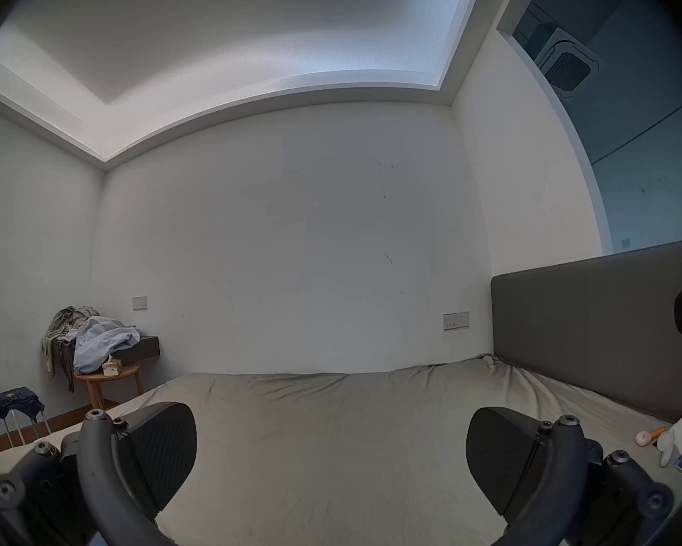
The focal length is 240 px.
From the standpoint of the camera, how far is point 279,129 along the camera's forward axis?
1505mm

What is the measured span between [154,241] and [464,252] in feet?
7.072

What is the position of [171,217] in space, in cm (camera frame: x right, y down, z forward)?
(-123.0, -42.7, 144.9)

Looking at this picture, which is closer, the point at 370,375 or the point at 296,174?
the point at 370,375

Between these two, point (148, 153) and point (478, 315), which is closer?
point (478, 315)

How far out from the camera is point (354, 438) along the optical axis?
2.056 feet

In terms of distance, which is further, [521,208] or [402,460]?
[521,208]

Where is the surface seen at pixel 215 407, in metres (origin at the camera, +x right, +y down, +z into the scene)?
(-0.544, 0.573, 0.838)

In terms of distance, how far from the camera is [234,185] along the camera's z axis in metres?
1.460

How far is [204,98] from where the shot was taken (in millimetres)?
1464

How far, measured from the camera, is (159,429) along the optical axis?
0.057m

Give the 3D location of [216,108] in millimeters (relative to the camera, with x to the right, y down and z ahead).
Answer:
(-926, -1269, 1393)

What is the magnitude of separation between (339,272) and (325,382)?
0.614 m

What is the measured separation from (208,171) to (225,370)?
1.389 m

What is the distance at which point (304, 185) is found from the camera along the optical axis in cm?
144.7

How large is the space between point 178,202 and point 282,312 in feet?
3.740

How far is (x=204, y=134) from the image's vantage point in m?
1.526

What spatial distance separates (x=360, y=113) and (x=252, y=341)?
1.723 meters

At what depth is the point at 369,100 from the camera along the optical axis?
150.5cm

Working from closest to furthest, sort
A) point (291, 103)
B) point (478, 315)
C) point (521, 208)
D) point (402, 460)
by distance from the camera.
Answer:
1. point (402, 460)
2. point (521, 208)
3. point (478, 315)
4. point (291, 103)

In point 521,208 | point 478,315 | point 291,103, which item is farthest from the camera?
point 291,103

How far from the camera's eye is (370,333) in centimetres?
133.8

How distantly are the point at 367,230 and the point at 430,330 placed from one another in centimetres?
69.9
